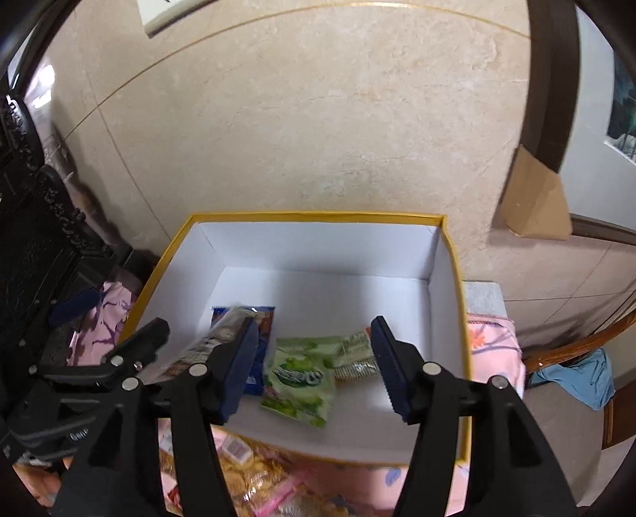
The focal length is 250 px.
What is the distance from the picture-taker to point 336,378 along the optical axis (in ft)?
0.797

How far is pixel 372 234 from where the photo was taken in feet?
0.887

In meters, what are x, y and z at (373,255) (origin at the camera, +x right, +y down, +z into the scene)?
(0.072, -0.006, 0.298)

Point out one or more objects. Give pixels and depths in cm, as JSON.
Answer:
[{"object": "yellow-rimmed box", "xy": [453, 278], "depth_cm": 19.5}, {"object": "beige tiled wall", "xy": [318, 119], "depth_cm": 19.1}, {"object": "pink flowered cloth", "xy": [493, 350], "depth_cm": 23.2}]

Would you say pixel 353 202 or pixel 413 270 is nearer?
pixel 353 202

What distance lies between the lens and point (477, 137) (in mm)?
167

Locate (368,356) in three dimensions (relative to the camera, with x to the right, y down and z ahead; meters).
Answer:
(0.059, 0.109, 0.257)

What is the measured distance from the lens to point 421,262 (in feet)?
0.947

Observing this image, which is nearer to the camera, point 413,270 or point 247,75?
point 247,75

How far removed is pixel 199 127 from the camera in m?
0.206

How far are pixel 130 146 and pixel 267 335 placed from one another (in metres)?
0.312

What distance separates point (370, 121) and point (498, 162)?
0.136 meters

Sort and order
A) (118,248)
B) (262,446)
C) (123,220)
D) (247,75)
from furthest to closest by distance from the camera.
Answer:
(123,220) > (118,248) > (247,75) > (262,446)

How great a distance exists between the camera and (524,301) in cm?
34.0

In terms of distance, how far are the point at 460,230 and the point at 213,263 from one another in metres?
0.352

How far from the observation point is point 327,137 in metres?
0.204

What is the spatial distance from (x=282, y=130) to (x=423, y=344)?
281mm

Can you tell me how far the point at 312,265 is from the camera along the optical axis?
0.339 m
